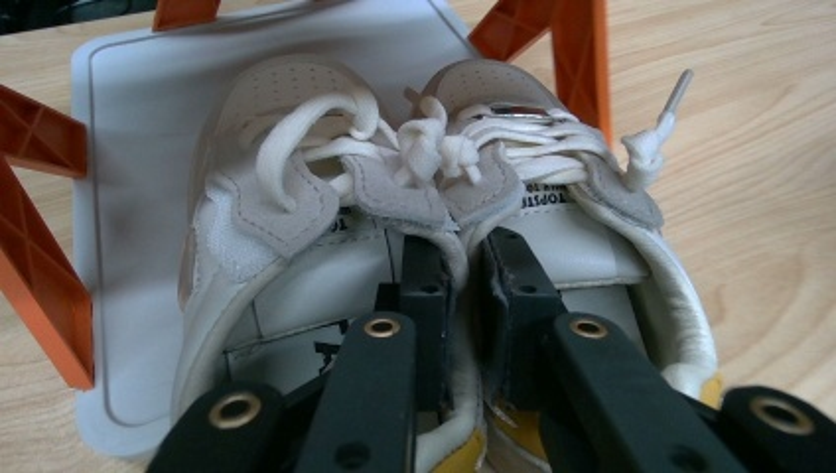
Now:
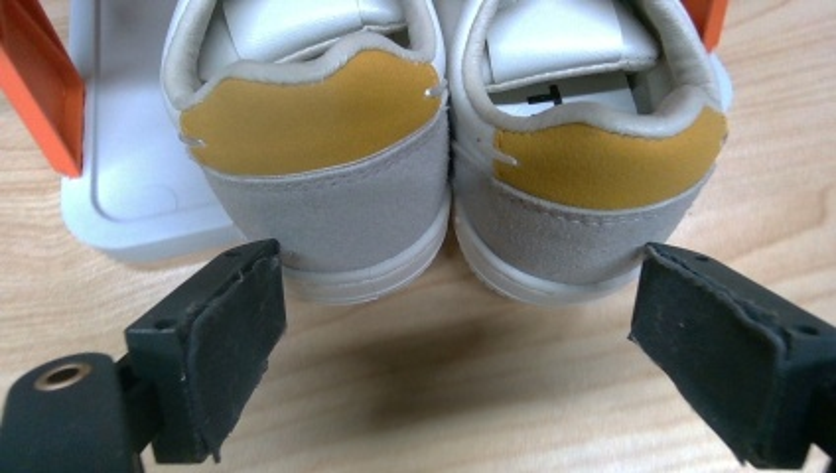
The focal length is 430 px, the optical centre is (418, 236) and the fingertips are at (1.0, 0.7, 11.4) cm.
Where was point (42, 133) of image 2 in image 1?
[55, 349]
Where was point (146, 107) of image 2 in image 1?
[150, 307]
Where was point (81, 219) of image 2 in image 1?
[96, 430]
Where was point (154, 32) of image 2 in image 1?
[152, 238]
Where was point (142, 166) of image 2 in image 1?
[151, 365]
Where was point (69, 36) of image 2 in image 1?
[74, 250]
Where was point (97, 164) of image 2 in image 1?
[108, 372]
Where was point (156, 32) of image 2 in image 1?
[154, 238]
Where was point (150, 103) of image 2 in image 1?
[154, 303]
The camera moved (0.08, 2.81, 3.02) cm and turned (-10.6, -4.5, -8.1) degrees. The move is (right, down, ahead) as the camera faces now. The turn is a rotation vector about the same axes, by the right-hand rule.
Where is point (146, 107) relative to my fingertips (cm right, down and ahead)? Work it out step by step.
In image 1: (150, 307)
Lens distortion: small
Corrected for the turn = (150, 307) rotated by (10.6, 4.5, 8.1) degrees = (195, 192)
Parallax in y = 192 - 107 = 85 px
Pixels from centre = 192 - 236 = -44 px
Depth = (focal length · move down - pixels from centre · move ahead) / parallax = (430 · 2.81 - (-44) · 3.02) / 85 = (1208.3 - (-132.88)) / 85 = 1341.18 / 85 = 15.8 cm
Right of the camera = (x - centre x) · depth / focal length = (146 - 418) · 15.8 / 430 = -10.0 cm
Down from the camera = (y - centre y) · depth / focal length = (107 - 236) · 15.8 / 430 = -4.7 cm
From the fingertips = (right, down, depth) - fingertips = (-10.0, -4.7, 15.8) - (1.0, 0.7, 11.4) = (-11.0, -5.4, 4.4) cm
Is that point where the fingertips would close? no
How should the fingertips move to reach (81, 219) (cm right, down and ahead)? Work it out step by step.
In image 1: (96, 430)
Lens distortion: small
Corrected for the turn = (96, 430) rotated by (10.6, 4.5, 8.1) degrees = (145, 294)
Parallax in y = 294 - 219 = 75 px
Pixels from centre = 294 - 236 = 58 px
Depth = (focal length · move down - pixels from centre · move ahead) / parallax = (430 · 2.81 - 58 · 3.02) / 75 = (1208.3 - 175.16) / 75 = 1033.14 / 75 = 13.8 cm
Right of the camera = (x - centre x) · depth / focal length = (81 - 418) · 13.8 / 430 = -10.8 cm
Down from the camera = (y - centre y) · depth / focal length = (219 - 236) · 13.8 / 430 = -0.5 cm
From the fingertips = (right, down, depth) - fingertips = (-10.8, -0.5, 13.8) - (1.0, 0.7, 11.4) = (-11.8, -1.2, 2.4) cm
Is that point where the fingertips would close? no
